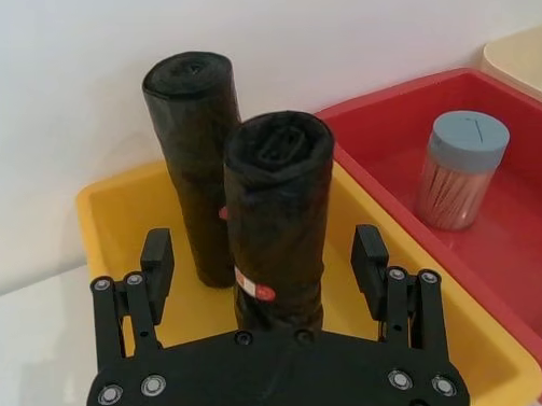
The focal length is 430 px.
point x=343, y=61 vs point x=288, y=345 nearer camera: Point x=288, y=345.
point x=149, y=371-to-point x=384, y=128 depth gap: 11.4 in.
lens-to-point x=1, y=130 distance: 10.2 in.
